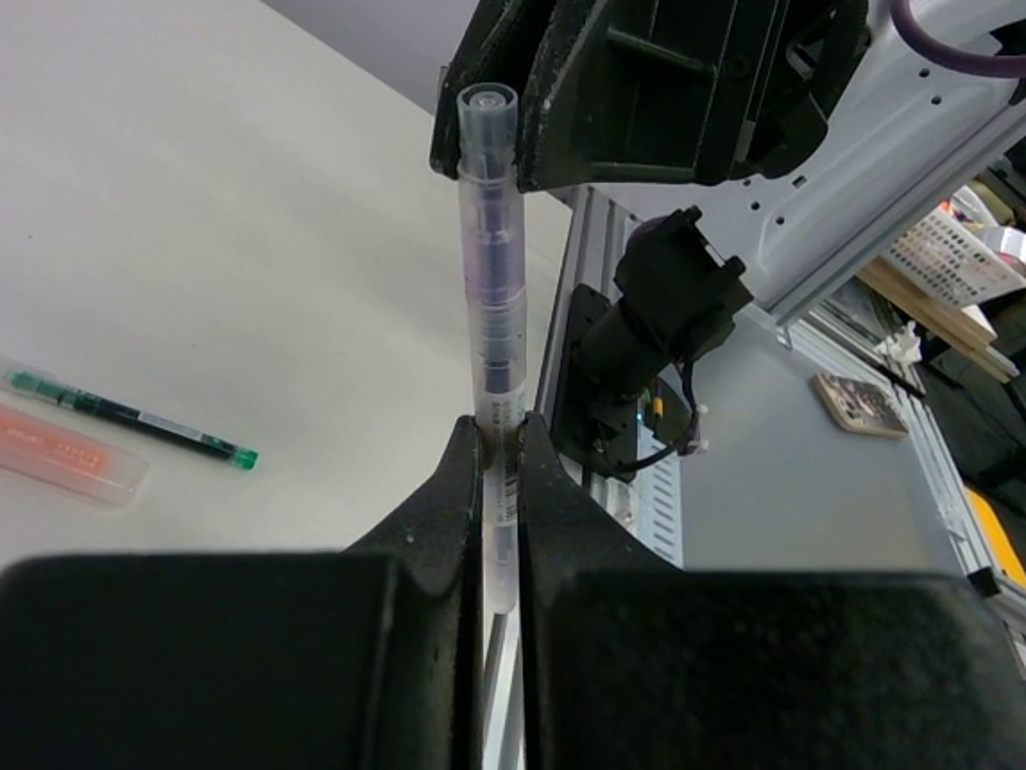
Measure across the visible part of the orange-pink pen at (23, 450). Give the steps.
Physical size: about 2.3 cm
Edge pixels: (16, 471), (36, 418)
Size in the image = sqrt((36 - 16)^2 + (471 - 418)^2) = 57 px
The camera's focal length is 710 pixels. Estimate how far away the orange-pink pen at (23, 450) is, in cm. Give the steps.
Distance from the camera = focal length * physical size / size in the image = 710 * 2.3 / 57 = 28.6 cm
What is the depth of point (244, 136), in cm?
52.0
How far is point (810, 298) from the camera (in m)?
0.83
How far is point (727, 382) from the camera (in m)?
0.69
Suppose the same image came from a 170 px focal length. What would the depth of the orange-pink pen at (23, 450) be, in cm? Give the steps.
Distance from the camera = focal length * physical size / size in the image = 170 * 2.3 / 57 = 6.9 cm
